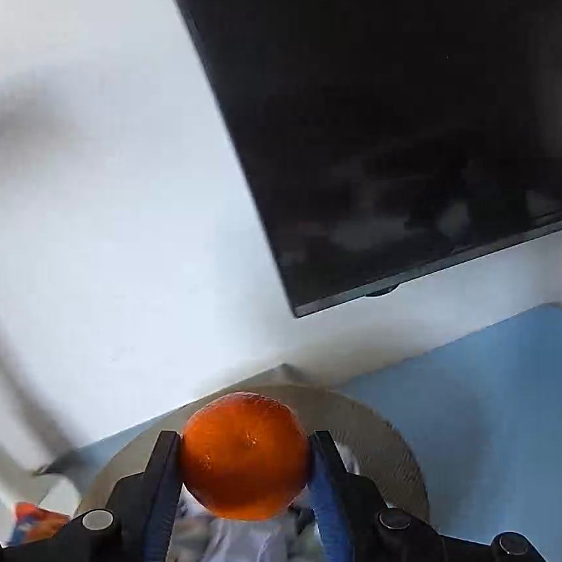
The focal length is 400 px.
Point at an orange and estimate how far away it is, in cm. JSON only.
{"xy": [243, 452], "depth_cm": 10.3}
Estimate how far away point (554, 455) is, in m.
0.235
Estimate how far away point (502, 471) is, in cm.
25.1
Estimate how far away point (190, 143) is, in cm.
27.5
